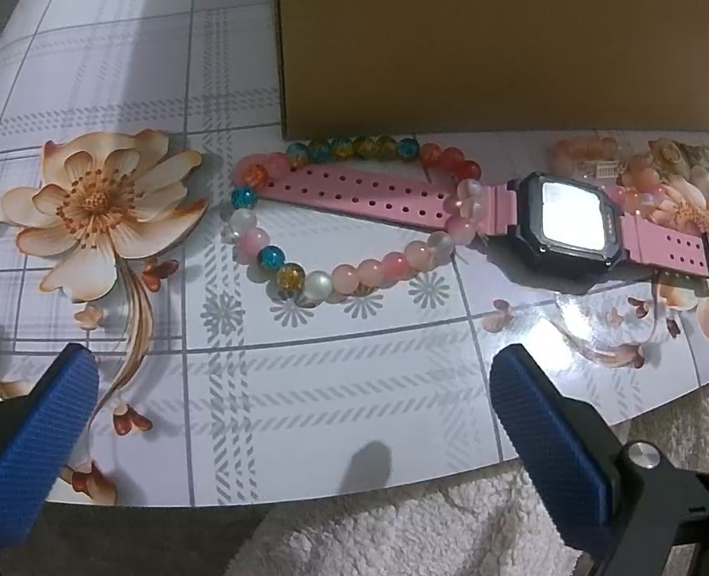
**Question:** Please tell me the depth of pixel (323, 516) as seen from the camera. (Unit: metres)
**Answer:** 0.183 m

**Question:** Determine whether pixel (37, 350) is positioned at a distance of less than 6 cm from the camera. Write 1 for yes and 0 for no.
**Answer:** 0

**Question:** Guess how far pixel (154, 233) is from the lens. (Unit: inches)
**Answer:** 6.8 in

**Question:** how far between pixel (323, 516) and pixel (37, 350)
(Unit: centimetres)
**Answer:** 12.7 cm

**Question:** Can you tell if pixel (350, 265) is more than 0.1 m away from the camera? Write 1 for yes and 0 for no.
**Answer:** 1

